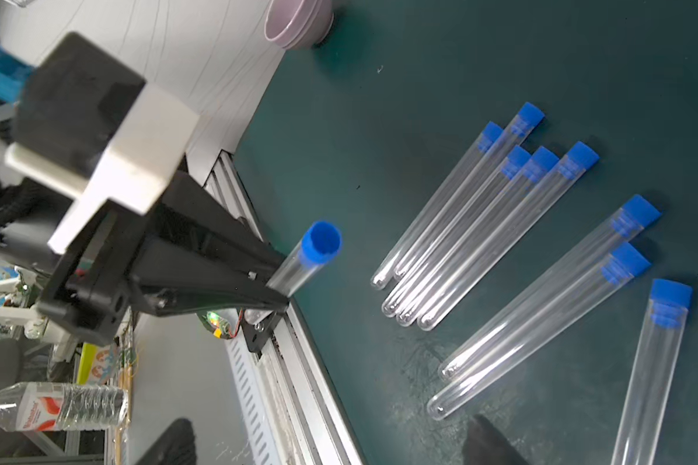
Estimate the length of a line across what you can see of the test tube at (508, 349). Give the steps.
Actual span ≈ 15.8 cm
Opposite edges: (427, 410), (639, 253)
Apparent span = √((639 − 427)² + (410 − 253)²) = 264 px
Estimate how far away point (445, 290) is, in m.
0.29
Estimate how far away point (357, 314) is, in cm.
35.9
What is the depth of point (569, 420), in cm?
21.6
